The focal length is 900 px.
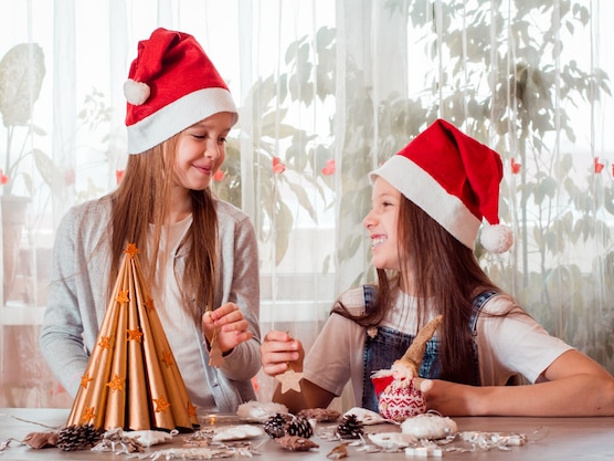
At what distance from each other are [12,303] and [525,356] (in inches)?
59.3

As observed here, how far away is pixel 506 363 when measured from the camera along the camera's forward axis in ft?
5.57

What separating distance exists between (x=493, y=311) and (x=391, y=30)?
1126mm

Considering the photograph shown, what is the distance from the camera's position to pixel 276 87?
253 centimetres

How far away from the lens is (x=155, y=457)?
1.08 m

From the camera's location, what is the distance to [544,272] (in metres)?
2.62

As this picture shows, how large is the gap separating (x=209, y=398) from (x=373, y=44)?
4.03 feet

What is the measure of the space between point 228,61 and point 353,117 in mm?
388

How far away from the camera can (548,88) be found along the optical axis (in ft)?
8.56

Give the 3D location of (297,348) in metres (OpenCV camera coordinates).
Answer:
(-0.01, 0.18, 1.40)

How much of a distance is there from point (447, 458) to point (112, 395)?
446mm

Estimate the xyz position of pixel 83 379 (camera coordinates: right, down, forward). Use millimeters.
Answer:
(-300, 200, 1211)

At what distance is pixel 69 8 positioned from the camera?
2.52 metres

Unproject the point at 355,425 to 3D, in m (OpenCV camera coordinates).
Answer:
(0.06, 0.26, 1.22)

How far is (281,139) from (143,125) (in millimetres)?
788

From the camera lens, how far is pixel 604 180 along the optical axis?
2645mm

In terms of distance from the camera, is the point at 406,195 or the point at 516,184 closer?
the point at 406,195

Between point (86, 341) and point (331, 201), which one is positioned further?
point (331, 201)

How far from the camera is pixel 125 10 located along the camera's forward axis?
2518 mm

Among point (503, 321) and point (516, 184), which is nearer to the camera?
point (503, 321)

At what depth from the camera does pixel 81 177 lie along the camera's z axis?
8.30 feet
